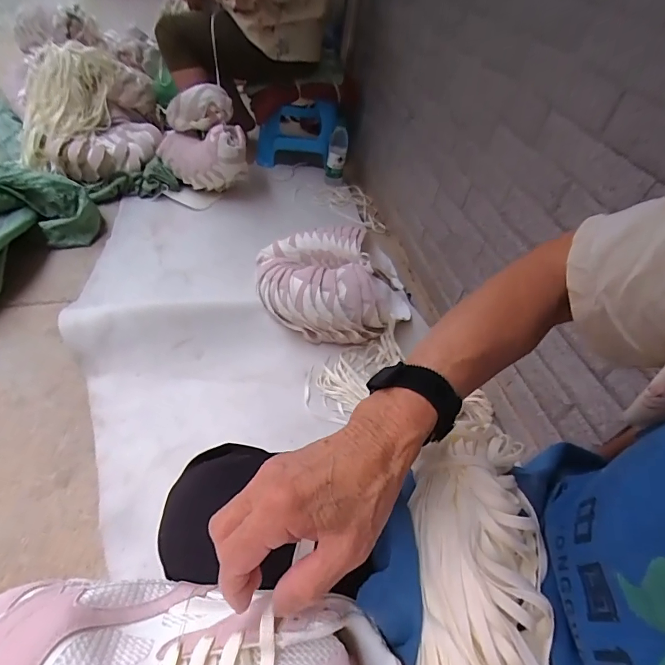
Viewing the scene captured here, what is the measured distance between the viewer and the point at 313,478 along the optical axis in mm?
232

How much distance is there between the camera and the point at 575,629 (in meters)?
0.25

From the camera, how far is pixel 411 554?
11.59 inches

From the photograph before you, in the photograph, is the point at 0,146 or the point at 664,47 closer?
the point at 664,47

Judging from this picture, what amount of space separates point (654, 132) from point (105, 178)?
1.51m

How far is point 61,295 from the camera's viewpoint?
3.521 feet

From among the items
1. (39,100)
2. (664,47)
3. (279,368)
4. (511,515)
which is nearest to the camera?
(511,515)

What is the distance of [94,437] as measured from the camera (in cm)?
80.2

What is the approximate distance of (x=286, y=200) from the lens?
156.3cm

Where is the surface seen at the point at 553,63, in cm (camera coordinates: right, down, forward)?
(36.4, -44.2, 68.8)

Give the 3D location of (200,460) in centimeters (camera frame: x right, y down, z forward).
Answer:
(-11.4, 11.0, 36.2)

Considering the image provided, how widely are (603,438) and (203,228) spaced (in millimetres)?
1293

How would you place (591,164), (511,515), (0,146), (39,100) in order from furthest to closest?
(0,146) > (39,100) > (591,164) > (511,515)

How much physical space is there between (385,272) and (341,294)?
10.81 inches

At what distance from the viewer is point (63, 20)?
1693 millimetres

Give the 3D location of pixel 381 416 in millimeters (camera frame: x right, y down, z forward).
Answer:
(30, 53, 261)

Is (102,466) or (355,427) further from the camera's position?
(102,466)

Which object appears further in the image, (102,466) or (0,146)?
(0,146)

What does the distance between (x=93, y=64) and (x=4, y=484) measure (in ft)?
4.41

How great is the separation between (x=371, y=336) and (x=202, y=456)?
66.7cm

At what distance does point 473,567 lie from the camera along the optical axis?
0.28 meters

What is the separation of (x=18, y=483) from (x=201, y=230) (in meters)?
0.94

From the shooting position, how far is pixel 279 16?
134.1 cm
